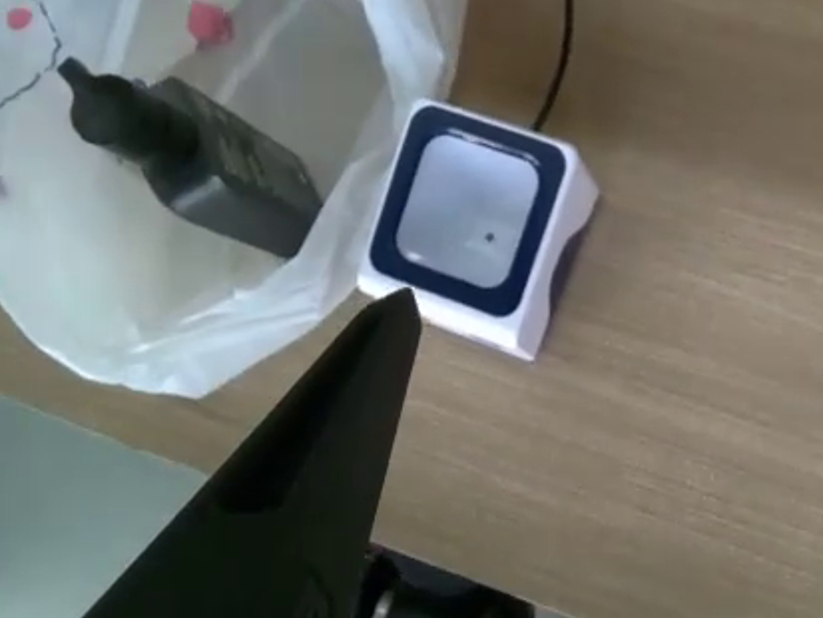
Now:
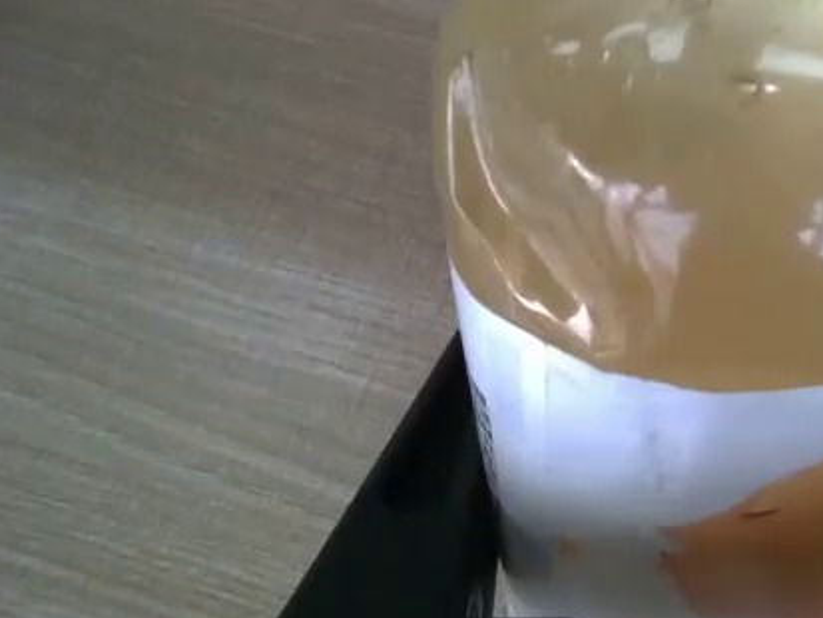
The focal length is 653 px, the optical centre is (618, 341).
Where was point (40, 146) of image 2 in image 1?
[684, 162]
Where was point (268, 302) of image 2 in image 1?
[814, 242]
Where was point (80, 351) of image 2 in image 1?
[733, 271]
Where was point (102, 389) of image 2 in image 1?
[747, 289]
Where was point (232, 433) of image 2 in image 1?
[810, 308]
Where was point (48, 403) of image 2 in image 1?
[726, 296]
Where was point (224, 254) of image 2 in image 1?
[787, 217]
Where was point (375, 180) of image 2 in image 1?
out of view
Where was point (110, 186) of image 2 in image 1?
[723, 183]
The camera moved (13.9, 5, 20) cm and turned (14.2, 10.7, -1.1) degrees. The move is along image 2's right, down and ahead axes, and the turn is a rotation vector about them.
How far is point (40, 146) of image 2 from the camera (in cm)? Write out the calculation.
In image 1: (684, 162)
Lens distortion: small
Corrected for the turn = (684, 162) rotated by (-14.2, -10.7, 1.1) degrees = (563, 329)
Parallax in x = 563 - 40 = 523 px
Pixels from centre = 563 - 618 = -55 px
Depth = (focal length × move right - pixels from centre × move ahead) / parallax = (653 × 13.9 - (-55) × 20) / 523 = (9076.7 - (-1100)) / 523 = 10176.7 / 523 = 19.5 cm
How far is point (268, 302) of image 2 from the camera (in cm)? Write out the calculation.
In image 1: (814, 242)
Lens distortion: small
Corrected for the turn = (814, 242) rotated by (-14.2, -10.7, 1.1) degrees = (686, 408)
Parallax in x = 686 - 268 = 418 px
Pixels from centre = 686 - 618 = 68 px
Depth = (focal length × move right - pixels from centre × move ahead) / parallax = (653 × 13.9 - 68 × 20) / 418 = (9076.7 - 1360) / 418 = 7716.7 / 418 = 18.5 cm
